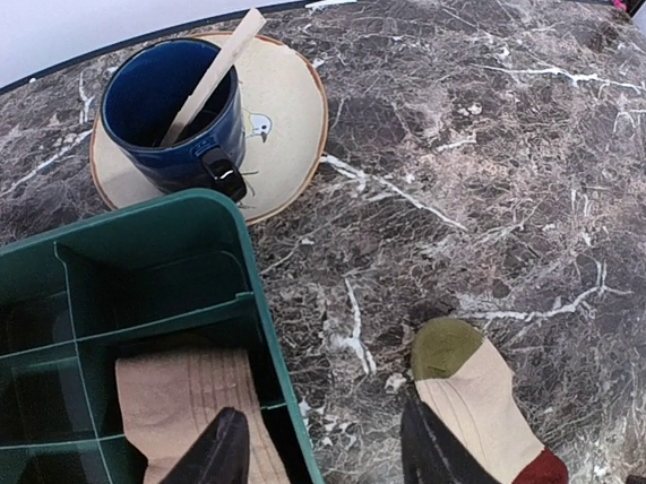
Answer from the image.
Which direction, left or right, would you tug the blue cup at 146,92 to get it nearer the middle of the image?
Right.
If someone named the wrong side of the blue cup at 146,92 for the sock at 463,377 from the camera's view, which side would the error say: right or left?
Left.
